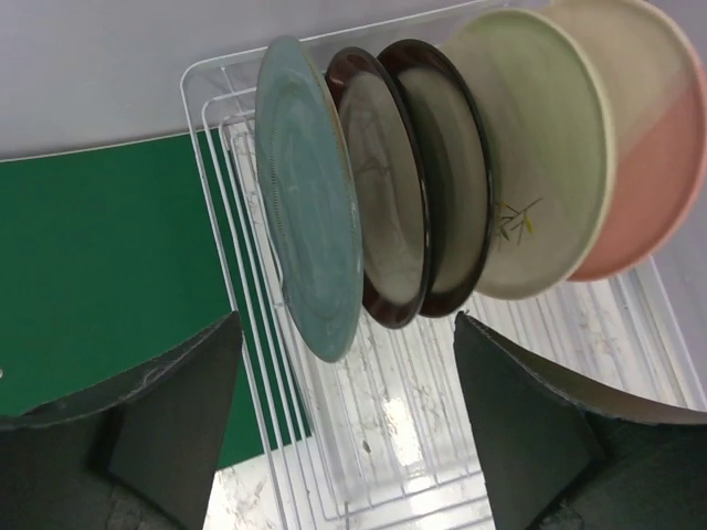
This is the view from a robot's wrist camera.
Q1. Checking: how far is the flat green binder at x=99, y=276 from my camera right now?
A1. ~14.8in

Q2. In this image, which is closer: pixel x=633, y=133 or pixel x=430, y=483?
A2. pixel x=633, y=133

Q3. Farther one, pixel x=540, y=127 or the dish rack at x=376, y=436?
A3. the dish rack at x=376, y=436

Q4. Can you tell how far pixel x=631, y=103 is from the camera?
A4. ~10.8in

